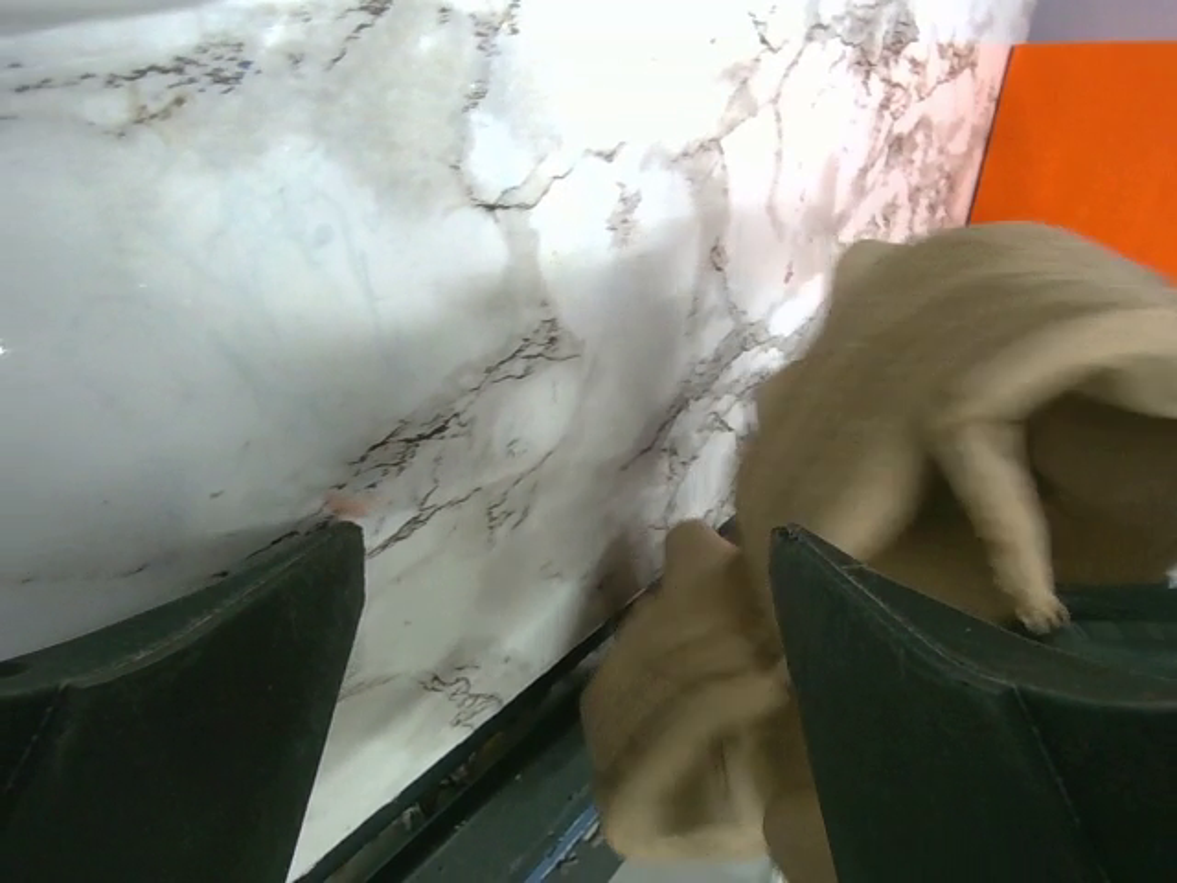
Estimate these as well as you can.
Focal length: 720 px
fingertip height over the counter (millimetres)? 38
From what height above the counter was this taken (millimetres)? 115
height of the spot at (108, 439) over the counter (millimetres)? 0
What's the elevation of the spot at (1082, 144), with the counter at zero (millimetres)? 64
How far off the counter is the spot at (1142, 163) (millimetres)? 102
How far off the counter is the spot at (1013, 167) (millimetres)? 24
